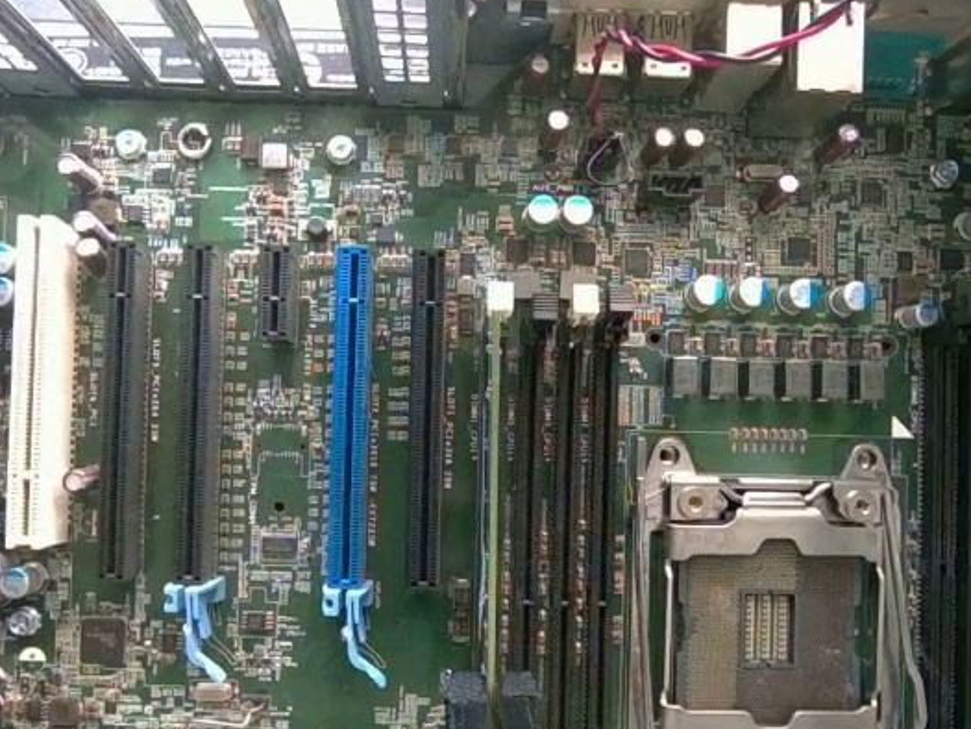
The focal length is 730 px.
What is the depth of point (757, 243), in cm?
20.5
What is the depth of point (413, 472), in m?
0.198
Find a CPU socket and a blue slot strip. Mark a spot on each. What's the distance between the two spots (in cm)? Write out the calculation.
CPU socket: at (785, 609), depth: about 20.0 cm
Blue slot strip: at (346, 583), depth: about 19.1 cm
Gap across the image: about 12.0 cm
Depth gap = 20.0 - 19.1 = 0.9 cm
Distance = sqrt(gap across the image^2 + depth gap^2) = sqrt(12.0^2 + 0.9^2) = 12.0 cm
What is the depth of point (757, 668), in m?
0.199
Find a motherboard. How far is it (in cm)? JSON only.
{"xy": [350, 407], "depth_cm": 19.5}
